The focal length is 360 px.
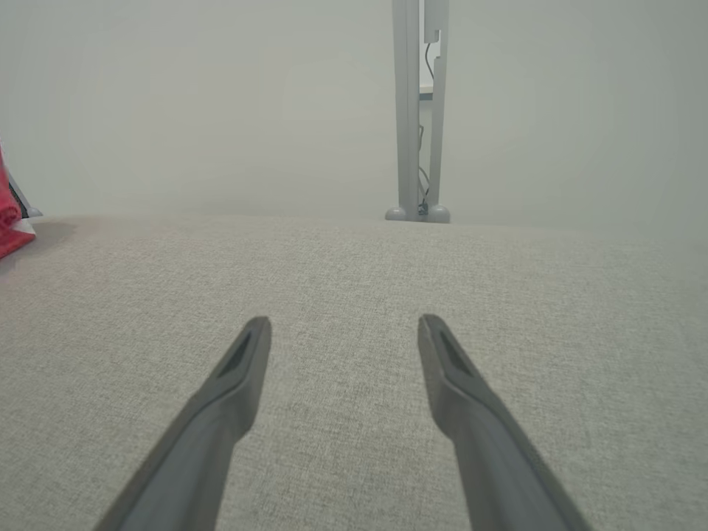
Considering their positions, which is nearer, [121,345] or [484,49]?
[121,345]

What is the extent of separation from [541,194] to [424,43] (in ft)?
0.966

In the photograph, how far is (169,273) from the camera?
0.970ft

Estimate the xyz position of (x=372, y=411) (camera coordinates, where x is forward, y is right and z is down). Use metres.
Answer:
(0.171, 0.009, 0.071)

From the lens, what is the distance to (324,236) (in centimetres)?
34.3

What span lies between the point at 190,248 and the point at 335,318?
0.186 metres

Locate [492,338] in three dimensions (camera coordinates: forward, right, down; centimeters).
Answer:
(20.9, 7.9, 4.2)

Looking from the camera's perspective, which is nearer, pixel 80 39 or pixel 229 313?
pixel 229 313

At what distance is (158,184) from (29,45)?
1.078ft

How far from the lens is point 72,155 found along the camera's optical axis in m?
0.776

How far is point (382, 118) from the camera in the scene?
60.3 centimetres

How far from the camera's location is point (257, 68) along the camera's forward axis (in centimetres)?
60.3

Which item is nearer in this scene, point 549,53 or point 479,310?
point 479,310

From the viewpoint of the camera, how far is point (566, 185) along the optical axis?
592mm

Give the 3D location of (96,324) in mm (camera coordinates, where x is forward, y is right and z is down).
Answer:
(244, -183, 41)

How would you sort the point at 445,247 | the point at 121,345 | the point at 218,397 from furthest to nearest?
the point at 445,247 → the point at 121,345 → the point at 218,397

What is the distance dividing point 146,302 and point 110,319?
27 mm

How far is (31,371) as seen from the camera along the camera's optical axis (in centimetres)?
21.1

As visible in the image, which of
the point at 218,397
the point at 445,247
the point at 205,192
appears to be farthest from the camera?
the point at 205,192

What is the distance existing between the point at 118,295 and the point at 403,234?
246 millimetres

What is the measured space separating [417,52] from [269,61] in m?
0.231

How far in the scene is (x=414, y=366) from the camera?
7.64 inches

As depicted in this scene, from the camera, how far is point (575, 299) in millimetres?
235
